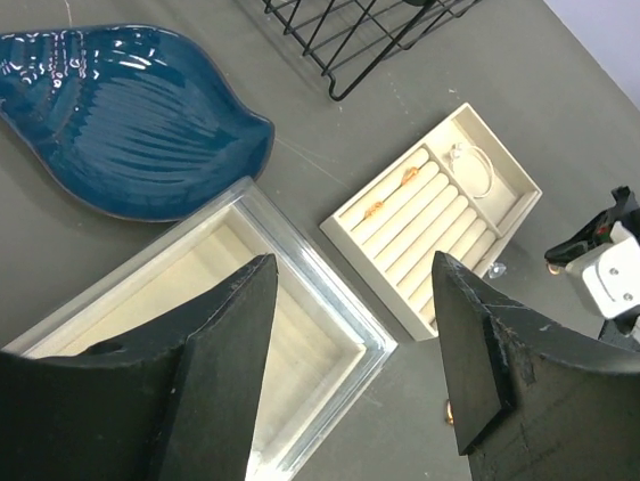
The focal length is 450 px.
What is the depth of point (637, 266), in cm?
30.3
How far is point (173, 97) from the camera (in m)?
0.35
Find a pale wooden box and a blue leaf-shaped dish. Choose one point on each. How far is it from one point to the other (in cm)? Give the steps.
Pale wooden box: pixel (391, 241), depth ≈ 39.8 cm
Blue leaf-shaped dish: pixel (124, 109), depth ≈ 33.5 cm
Difference in the image plane ≈ 23.2 cm
Depth difference = 39.8 − 33.5 = 6.3 cm
Total distance = √(difference in the image plane² + depth difference²) = √(23.2² + 6.3²) = 24.0 cm
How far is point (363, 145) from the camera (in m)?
0.44
